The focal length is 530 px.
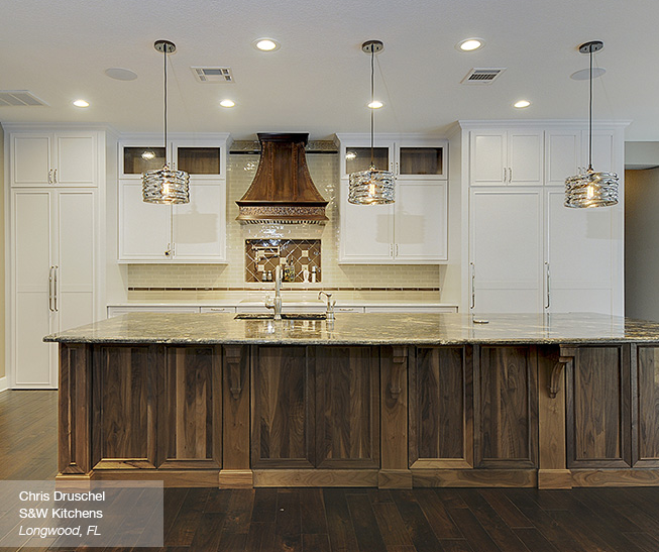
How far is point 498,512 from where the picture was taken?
271 cm

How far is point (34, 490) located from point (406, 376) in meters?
2.19

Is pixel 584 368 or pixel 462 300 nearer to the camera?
pixel 584 368

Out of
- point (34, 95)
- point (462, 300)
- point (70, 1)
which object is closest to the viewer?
point (70, 1)

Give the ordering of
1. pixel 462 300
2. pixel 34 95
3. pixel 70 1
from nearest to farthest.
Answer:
pixel 70 1, pixel 34 95, pixel 462 300

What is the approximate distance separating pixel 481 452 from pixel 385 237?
10.0 ft

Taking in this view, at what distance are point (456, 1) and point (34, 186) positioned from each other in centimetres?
448

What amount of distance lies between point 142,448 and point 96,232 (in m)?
3.07

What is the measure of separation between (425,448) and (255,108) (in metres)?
3.28

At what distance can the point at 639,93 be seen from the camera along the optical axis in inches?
173

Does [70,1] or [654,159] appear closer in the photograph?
[70,1]

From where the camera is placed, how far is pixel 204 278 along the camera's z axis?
611cm

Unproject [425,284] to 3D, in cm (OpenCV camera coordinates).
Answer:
(112, 9, 613)

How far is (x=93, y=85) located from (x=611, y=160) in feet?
15.9

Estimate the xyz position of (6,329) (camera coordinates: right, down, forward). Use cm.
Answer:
(-328, 54, 534)

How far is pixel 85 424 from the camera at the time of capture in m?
2.97

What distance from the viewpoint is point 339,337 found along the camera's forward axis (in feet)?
9.26

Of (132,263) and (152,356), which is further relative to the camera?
(132,263)

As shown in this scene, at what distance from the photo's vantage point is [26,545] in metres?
2.37

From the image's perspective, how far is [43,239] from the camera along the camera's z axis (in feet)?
17.6

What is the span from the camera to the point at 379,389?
303 cm

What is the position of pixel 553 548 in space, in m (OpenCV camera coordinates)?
(0.99, 1.21, 2.34)

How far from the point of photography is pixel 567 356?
2.89 meters
